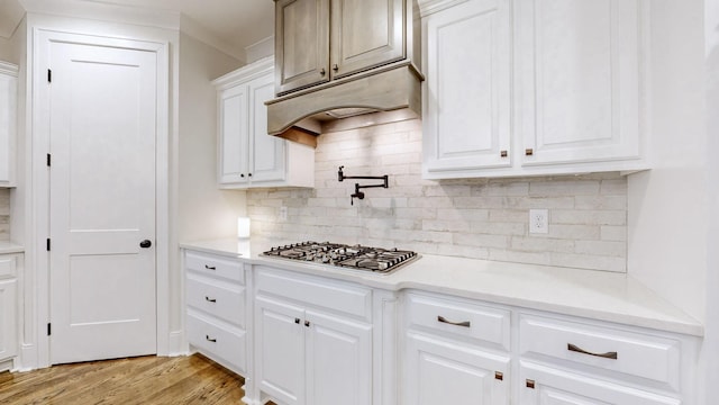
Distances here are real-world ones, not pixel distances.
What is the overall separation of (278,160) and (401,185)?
94 centimetres

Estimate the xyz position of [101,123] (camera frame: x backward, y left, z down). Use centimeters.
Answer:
(-246, 197, -60)

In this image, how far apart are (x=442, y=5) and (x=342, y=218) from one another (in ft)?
4.88

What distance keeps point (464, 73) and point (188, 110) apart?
222 centimetres

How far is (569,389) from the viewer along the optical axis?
1104 millimetres

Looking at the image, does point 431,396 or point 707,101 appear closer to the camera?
point 707,101

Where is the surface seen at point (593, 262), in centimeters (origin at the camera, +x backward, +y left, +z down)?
(-157, -114, 29)

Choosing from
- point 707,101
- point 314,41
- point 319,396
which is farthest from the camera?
point 314,41

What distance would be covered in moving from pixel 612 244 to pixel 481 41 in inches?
45.4

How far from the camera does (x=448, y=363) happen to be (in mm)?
1323

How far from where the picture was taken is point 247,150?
8.54ft

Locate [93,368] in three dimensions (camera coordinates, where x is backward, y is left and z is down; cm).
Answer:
(-236, 195, 122)

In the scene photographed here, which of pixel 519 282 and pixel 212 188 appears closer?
pixel 519 282

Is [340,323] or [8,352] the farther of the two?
[8,352]

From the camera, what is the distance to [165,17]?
255 cm

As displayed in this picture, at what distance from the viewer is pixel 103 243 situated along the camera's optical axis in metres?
2.45

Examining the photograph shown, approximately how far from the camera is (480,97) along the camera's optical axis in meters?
1.57

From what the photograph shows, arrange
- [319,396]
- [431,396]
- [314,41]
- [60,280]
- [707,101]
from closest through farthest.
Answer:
1. [707,101]
2. [431,396]
3. [319,396]
4. [314,41]
5. [60,280]

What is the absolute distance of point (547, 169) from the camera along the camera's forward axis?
4.66 feet

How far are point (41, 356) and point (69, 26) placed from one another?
8.00ft

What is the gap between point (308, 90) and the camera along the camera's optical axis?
1.97 meters

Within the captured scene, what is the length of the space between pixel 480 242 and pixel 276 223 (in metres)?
1.73

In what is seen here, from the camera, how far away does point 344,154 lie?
2406 mm
